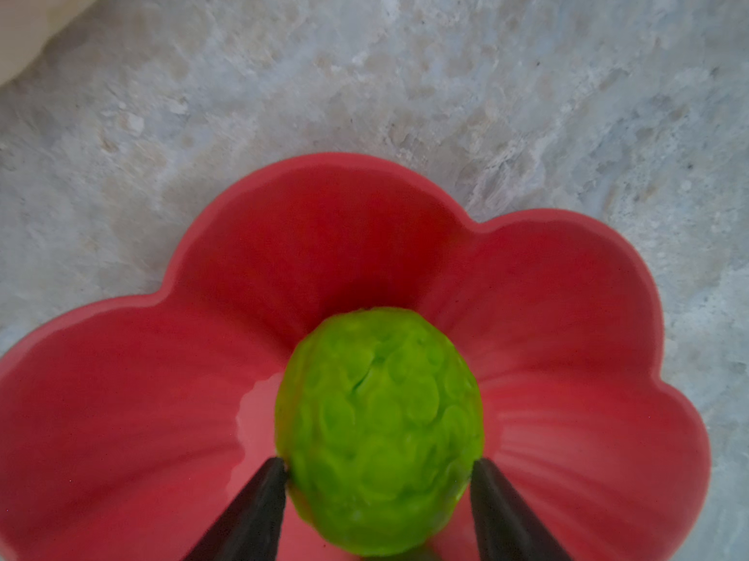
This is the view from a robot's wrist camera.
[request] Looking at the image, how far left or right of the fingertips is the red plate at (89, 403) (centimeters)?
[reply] 9.1 cm to the left
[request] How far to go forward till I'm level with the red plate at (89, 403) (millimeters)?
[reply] 12 mm
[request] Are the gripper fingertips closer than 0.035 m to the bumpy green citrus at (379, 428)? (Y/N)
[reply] Y
